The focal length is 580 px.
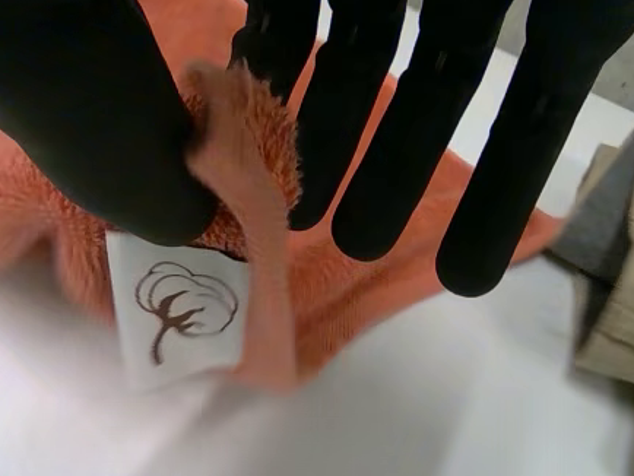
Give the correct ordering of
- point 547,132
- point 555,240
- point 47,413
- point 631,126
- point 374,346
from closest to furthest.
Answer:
point 547,132 → point 47,413 → point 374,346 → point 555,240 → point 631,126

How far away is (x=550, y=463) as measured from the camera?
0.242m

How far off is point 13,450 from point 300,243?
15.5 cm

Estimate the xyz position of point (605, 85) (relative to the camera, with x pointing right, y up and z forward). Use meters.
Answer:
(0.283, 0.149, 0.586)

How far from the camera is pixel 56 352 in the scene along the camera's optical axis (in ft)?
0.700

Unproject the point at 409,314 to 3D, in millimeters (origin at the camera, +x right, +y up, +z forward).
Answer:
(45, -37, 279)

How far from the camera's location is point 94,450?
19.3 cm

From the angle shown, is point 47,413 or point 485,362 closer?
point 47,413

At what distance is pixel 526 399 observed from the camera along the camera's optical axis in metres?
0.262

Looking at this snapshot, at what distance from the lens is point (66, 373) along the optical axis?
0.686 ft

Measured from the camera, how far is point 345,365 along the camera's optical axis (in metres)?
0.249

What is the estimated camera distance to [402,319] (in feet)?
0.904

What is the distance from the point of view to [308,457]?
0.214m

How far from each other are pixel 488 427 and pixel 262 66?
18.8 centimetres

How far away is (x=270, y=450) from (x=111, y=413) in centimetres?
6.0

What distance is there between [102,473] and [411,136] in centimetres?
15.2

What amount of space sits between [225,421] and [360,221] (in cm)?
11.8

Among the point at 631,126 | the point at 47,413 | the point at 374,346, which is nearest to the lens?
the point at 47,413

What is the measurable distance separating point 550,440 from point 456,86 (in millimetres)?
185

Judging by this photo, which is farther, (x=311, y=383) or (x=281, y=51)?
(x=311, y=383)

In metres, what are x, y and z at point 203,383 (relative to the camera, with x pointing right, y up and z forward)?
(-0.045, -0.057, 0.222)

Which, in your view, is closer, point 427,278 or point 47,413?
point 47,413

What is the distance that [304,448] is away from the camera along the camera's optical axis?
0.216 m
